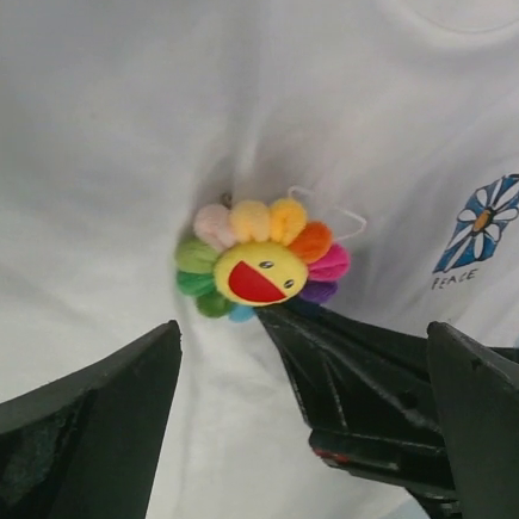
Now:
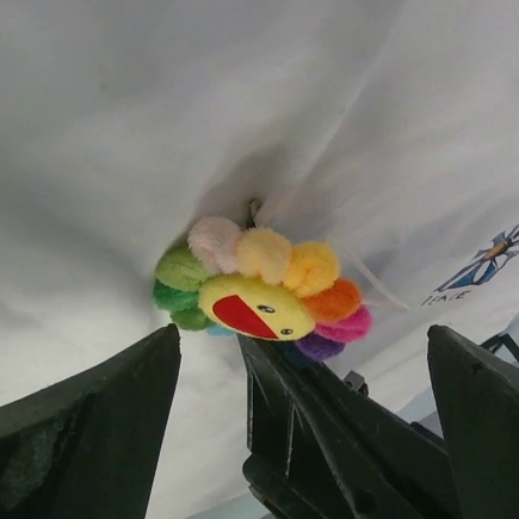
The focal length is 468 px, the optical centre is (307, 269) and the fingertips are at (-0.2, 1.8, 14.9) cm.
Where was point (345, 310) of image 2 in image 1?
[322, 244]
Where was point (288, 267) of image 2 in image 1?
[269, 222]
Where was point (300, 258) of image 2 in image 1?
[275, 212]
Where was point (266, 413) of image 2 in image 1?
[309, 386]
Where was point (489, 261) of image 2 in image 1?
[481, 234]
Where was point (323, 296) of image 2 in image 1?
[302, 236]
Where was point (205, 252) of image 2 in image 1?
[209, 235]
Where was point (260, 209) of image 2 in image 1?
[232, 197]
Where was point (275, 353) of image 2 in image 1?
[289, 313]
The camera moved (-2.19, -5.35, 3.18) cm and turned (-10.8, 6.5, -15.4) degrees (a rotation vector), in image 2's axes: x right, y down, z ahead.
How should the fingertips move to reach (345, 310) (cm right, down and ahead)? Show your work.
In image 1: (322, 244)
Lens distortion: small
Without the rotation = (322, 244) rotated by (10.8, -6.5, 15.4) degrees = (287, 152)
Shift in y = 152 - 310 = -158 px
Pixels from centre = 152 - 269 = -117 px
Depth = (focal length * move down - pixels from centre * move ahead) / shift = (468 * (-5.35) - (-117) * 3.18) / (-158) = (-2503.8 - (-372.06)) / (-158) = -2131.74 / (-158) = 13.5 cm
Right of the camera = (x - centre x) * depth / focal length = (345 - 307) * 13.5 / 468 = 1.1 cm
Down from the camera = (y - centre y) * depth / focal length = (310 - 269) * 13.5 / 468 = 1.2 cm
Offset = (right, down, depth) - fingertips = (1.1, 1.2, 13.5) - (-0.2, 1.8, 14.9) = (1.3, -0.6, -1.4) cm
If I closed now, would that point be between the fingertips? maybe
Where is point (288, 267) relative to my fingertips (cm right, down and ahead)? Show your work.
In image 1: (269, 222)
Lens distortion: small
Without the rotation = (269, 222) rotated by (10.8, -6.5, 15.4) degrees = (240, 113)
Shift in y = 113 - 267 = -154 px
Pixels from centre = 113 - 269 = -156 px
Depth = (focal length * move down - pixels from centre * move ahead) / shift = (468 * (-5.35) - (-156) * 3.18) / (-154) = (-2503.8 - (-496.08)) / (-154) = -2007.72 / (-154) = 13.0 cm
Right of the camera = (x - centre x) * depth / focal length = (288 - 307) * 13.0 / 468 = -0.5 cm
Down from the camera = (y - centre y) * depth / focal length = (267 - 269) * 13.0 / 468 = -0.1 cm
Offset = (right, down, depth) - fingertips = (-0.5, -0.1, 13.0) - (-0.2, 1.8, 14.9) = (-0.3, -1.9, -1.9) cm
If I closed now, would that point be between the fingertips? no
